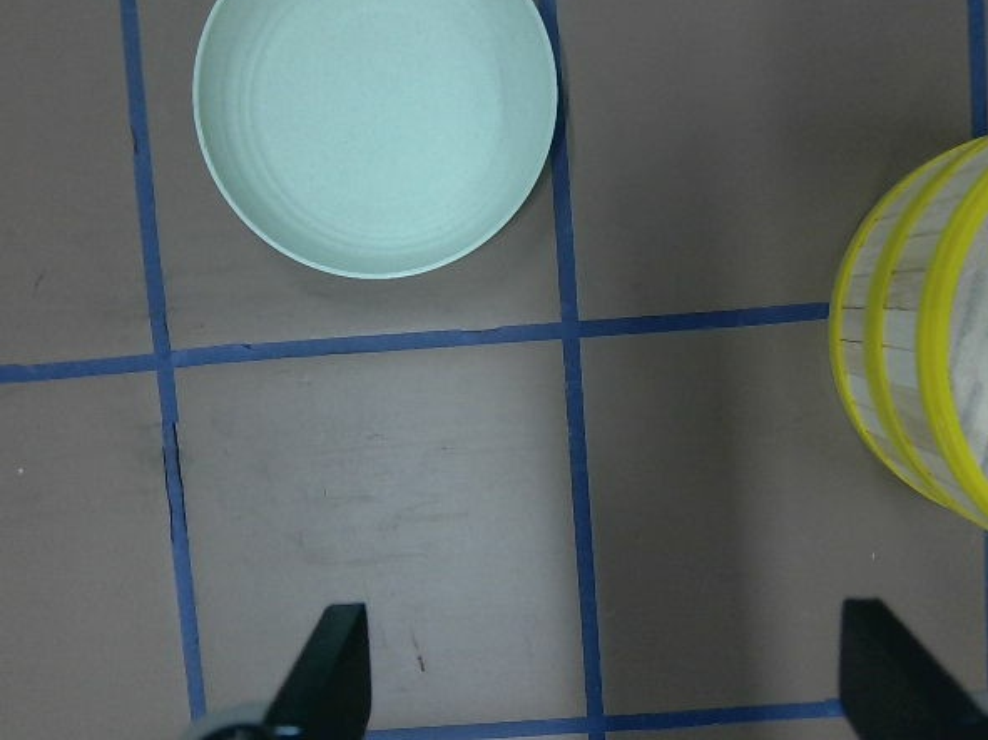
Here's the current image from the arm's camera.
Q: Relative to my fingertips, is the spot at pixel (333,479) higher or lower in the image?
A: higher
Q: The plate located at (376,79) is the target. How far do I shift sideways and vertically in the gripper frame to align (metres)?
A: left 0.106 metres; up 0.177 metres
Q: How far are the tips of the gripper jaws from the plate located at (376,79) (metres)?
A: 0.368 metres
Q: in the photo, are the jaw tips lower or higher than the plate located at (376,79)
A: lower
